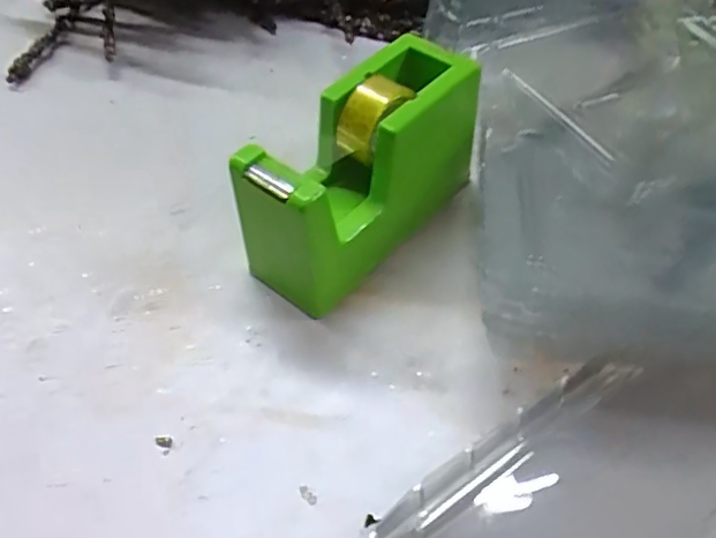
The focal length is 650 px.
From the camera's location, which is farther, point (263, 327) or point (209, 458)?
point (263, 327)

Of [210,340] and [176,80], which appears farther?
[176,80]

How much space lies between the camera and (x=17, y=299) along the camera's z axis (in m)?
0.33

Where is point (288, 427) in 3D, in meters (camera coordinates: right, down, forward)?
(-0.030, 0.069, 0.282)

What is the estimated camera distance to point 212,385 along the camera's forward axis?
296 mm

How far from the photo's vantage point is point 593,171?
320 mm

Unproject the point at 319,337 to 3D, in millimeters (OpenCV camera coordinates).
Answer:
(-18, 33, 313)

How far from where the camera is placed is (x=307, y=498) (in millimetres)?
263

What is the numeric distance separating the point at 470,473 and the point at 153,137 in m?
0.32

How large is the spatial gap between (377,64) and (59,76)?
0.24 m

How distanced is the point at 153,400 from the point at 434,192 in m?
0.17

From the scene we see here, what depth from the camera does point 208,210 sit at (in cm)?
36.1

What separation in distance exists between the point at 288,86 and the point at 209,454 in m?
0.28

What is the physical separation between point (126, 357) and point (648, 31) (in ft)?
1.29

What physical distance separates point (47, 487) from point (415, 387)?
0.527 feet

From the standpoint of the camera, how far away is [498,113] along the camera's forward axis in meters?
0.36

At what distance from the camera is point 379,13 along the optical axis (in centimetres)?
48.1

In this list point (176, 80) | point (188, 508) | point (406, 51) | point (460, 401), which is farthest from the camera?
point (176, 80)

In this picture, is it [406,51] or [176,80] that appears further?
[176,80]

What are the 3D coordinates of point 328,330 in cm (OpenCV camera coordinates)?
(-1.5, 3.0, 31.5)

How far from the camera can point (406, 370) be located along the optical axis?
299 millimetres

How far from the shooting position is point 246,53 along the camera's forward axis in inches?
17.54

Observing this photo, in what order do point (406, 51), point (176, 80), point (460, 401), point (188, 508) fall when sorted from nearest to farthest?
point (188, 508), point (460, 401), point (406, 51), point (176, 80)
